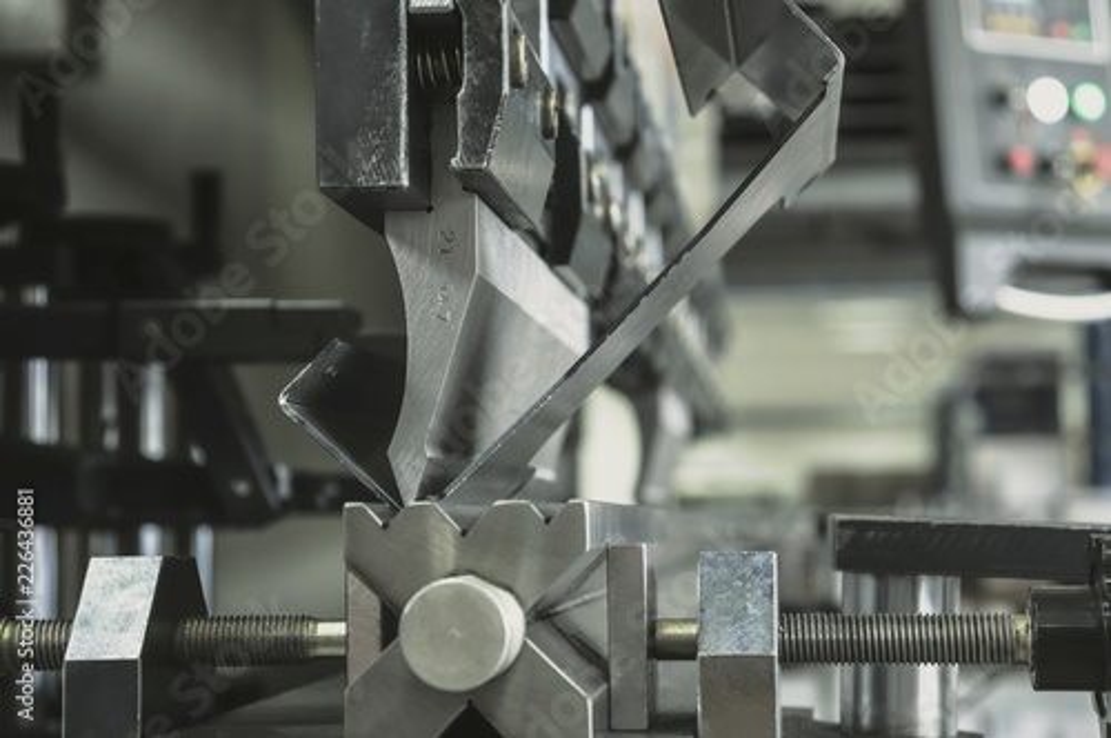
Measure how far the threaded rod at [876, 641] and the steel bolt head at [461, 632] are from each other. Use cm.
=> That's roughly 11.1cm.
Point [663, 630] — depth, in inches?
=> Estimated at 20.7in.
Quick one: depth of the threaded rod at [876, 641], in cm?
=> 54.1cm, roughly.
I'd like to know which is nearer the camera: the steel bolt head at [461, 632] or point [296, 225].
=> Looks like the steel bolt head at [461, 632].
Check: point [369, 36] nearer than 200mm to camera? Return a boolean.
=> false
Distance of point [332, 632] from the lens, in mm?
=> The depth is 536mm.
